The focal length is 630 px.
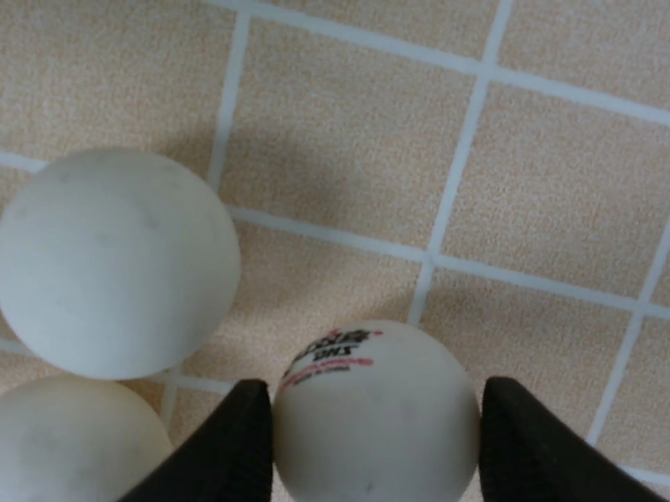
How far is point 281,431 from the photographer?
0.110 meters

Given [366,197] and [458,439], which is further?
[366,197]

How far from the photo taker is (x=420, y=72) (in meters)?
0.126

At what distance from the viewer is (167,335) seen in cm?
10.2

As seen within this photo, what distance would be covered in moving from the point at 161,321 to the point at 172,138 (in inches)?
1.73

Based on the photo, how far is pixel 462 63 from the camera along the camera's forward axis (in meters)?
0.125

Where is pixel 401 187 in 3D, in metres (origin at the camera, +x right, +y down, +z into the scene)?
(0.014, -0.013, 0.131)

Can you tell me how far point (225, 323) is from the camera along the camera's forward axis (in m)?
0.138

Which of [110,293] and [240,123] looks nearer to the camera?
[110,293]

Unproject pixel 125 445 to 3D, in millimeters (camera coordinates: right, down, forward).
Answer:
(-37, 35, 114)

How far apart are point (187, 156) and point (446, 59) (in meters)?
0.055

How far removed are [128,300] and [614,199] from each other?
98mm

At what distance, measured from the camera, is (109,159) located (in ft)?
0.339

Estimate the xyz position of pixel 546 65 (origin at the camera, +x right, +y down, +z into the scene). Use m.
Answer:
(0.042, -0.037, 0.126)

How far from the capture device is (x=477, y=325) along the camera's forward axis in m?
0.139

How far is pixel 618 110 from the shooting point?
128 mm

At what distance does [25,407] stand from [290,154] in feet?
0.222

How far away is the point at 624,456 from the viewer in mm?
147

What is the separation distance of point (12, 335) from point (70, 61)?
59 mm

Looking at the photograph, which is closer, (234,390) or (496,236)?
(234,390)

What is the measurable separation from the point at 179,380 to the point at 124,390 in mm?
17
